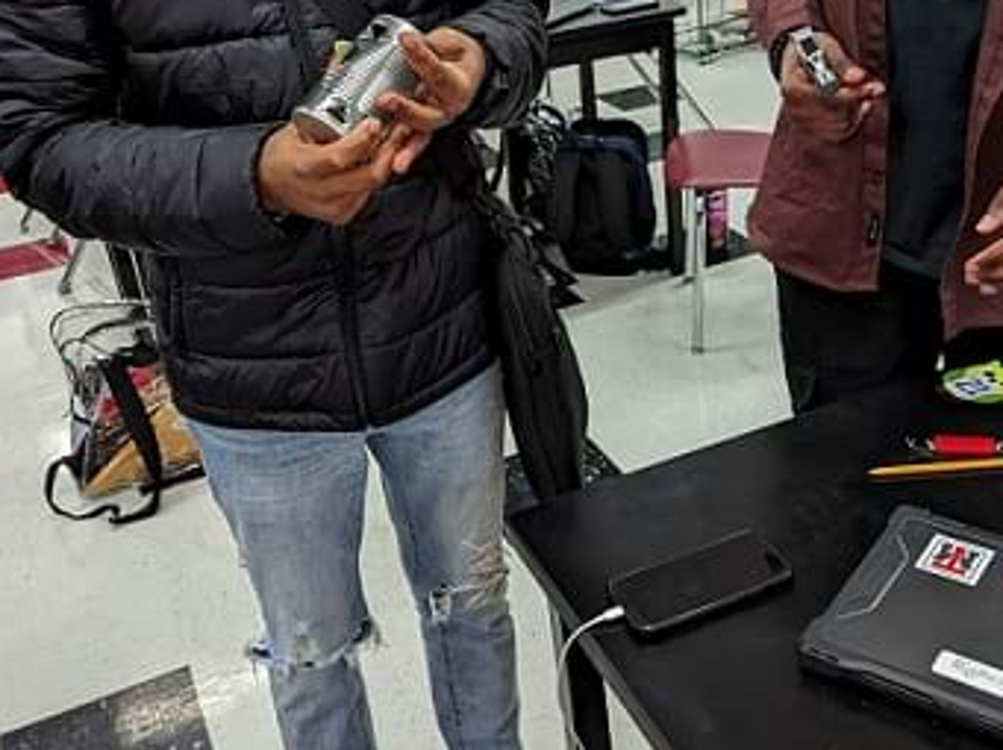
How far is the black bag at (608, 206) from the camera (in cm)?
301.0
